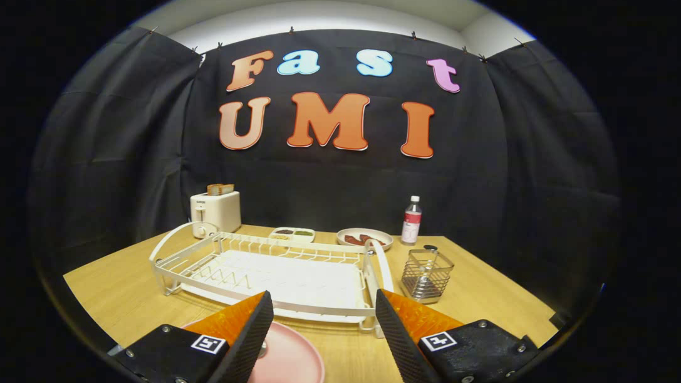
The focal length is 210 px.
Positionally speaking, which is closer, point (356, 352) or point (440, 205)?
point (356, 352)

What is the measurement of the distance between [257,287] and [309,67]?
3.396 ft

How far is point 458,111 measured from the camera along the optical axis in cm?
81.9

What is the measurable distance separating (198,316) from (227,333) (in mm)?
246

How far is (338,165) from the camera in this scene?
848mm

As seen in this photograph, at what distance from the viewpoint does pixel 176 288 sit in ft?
0.80

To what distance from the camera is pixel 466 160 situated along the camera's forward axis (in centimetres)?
82.7

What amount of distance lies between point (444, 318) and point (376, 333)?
0.652 ft

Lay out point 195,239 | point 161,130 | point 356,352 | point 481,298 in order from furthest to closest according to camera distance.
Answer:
1. point 161,130
2. point 195,239
3. point 481,298
4. point 356,352

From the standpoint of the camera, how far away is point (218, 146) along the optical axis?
84.9cm

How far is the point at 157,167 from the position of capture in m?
0.68

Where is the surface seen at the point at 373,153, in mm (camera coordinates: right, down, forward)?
(138, -182, 842)

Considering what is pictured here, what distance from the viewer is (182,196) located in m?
0.81

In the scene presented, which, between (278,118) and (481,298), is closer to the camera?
(481,298)

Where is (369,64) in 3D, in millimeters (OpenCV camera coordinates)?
(158, -721, 814)

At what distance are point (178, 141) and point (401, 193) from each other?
1126 millimetres

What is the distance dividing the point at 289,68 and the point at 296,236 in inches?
35.58

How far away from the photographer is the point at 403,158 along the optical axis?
0.84 m

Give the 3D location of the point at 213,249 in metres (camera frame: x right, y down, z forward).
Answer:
(-0.324, 0.165, 0.435)

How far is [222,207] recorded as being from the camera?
561mm

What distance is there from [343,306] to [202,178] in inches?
36.88

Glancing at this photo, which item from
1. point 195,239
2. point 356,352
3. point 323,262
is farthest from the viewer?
point 195,239

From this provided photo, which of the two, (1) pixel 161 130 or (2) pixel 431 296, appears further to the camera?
(1) pixel 161 130
